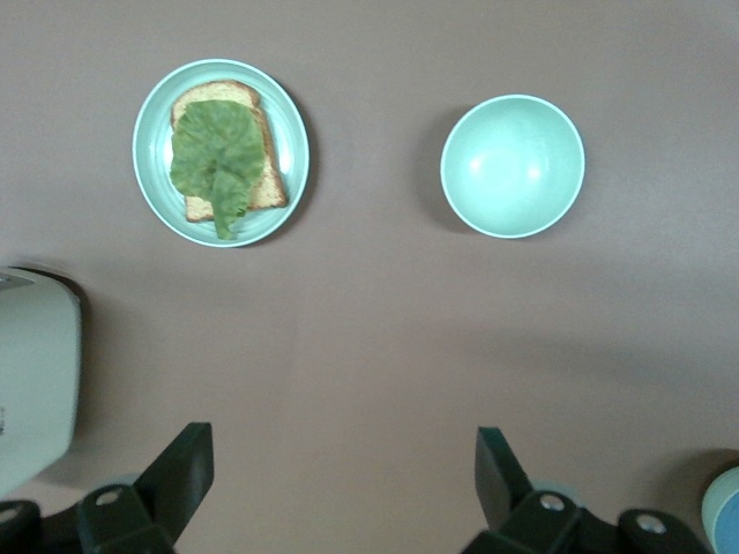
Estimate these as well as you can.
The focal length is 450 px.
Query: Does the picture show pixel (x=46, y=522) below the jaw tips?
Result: yes
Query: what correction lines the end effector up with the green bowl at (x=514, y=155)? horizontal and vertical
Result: right: 6.2 inches; up: 6.6 inches
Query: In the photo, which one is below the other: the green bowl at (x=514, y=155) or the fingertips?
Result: the fingertips
